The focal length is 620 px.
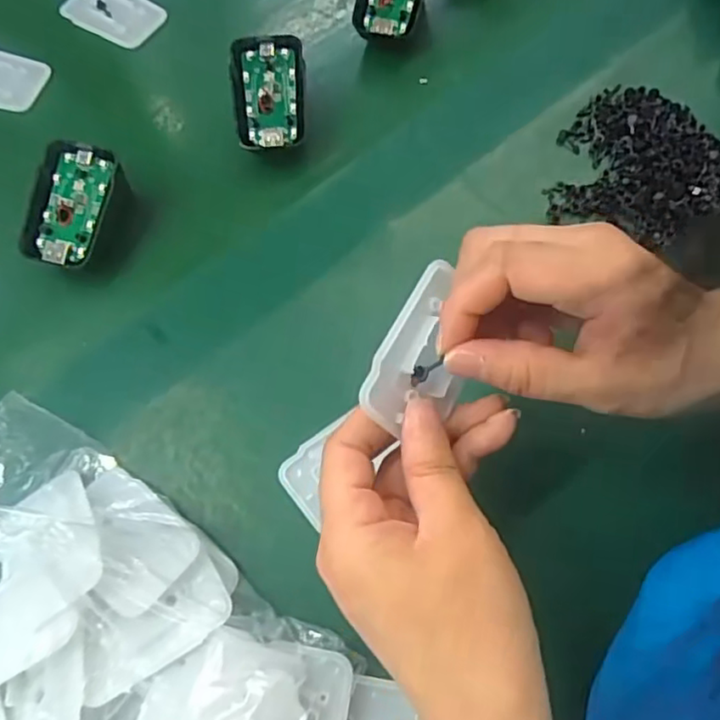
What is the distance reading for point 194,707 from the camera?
25.8 centimetres

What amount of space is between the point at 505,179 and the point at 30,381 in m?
0.299

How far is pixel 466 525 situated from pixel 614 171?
0.893ft

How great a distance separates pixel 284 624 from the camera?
281 mm

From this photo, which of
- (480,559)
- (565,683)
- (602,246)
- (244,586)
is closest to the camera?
(480,559)

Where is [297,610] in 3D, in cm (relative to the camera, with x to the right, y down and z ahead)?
(-2.8, 11.3, 28.6)

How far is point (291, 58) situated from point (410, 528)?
302mm

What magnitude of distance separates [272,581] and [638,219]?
0.285 meters

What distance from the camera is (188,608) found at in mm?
282

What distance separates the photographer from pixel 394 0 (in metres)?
0.408

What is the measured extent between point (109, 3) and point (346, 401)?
1.107ft

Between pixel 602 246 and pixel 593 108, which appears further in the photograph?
pixel 593 108

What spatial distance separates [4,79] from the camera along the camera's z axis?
42.1 cm

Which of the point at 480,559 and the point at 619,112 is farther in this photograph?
the point at 619,112

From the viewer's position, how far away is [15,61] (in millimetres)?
428

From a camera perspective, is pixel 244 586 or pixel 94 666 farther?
pixel 244 586

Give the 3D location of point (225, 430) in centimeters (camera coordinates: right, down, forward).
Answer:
(-6.9, 3.6, 32.8)

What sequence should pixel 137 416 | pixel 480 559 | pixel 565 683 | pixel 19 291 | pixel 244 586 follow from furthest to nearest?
pixel 19 291 > pixel 137 416 > pixel 244 586 > pixel 565 683 > pixel 480 559

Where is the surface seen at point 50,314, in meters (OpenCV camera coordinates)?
(-0.178, -0.026, 0.371)

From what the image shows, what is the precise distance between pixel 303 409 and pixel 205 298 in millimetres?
92

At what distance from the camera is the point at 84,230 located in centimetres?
35.5

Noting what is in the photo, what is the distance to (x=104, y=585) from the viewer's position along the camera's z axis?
0.278m

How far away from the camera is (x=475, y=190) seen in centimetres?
37.9
